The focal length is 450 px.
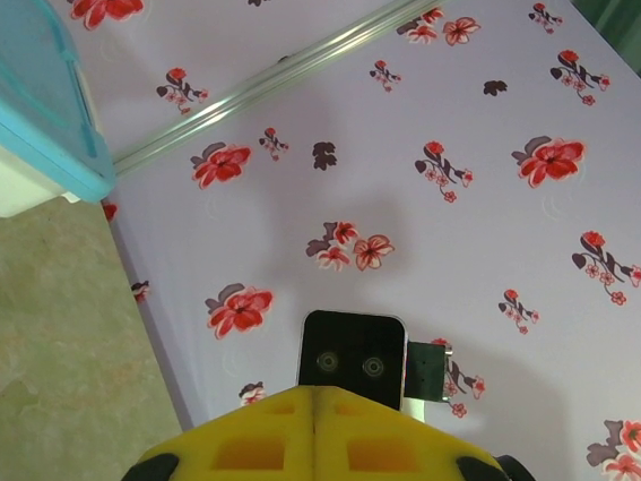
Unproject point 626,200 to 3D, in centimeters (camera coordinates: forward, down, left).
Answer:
(72.7, -6.4, -49.7)

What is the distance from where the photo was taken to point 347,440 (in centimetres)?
6.8

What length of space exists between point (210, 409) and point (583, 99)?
0.829 metres

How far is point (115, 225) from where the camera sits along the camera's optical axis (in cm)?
82.4

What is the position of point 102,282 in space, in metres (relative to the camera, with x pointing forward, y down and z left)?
(0.634, 0.061, 0.317)

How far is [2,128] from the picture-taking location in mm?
242

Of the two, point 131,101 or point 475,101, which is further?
point 475,101

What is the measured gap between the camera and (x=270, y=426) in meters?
0.072

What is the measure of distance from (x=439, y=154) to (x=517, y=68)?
8.84 inches

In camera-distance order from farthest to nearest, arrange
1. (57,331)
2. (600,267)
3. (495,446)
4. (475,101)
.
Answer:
(475,101), (600,267), (495,446), (57,331)

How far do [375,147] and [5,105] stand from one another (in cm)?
63.8

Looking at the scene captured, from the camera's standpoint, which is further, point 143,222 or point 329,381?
point 143,222

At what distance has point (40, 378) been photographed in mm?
420

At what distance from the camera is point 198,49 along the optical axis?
0.725m

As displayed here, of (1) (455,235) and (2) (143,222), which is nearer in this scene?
(1) (455,235)

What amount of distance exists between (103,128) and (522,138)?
731 millimetres

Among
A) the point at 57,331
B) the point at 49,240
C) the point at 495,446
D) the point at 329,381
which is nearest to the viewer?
the point at 329,381

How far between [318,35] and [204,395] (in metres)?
0.675

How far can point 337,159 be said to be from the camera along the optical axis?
80.9cm

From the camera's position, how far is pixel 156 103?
77.6 cm

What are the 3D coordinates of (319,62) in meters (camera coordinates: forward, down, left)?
(0.859, -0.343, 0.003)

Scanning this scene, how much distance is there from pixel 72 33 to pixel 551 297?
0.799 m

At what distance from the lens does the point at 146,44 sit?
2.190ft
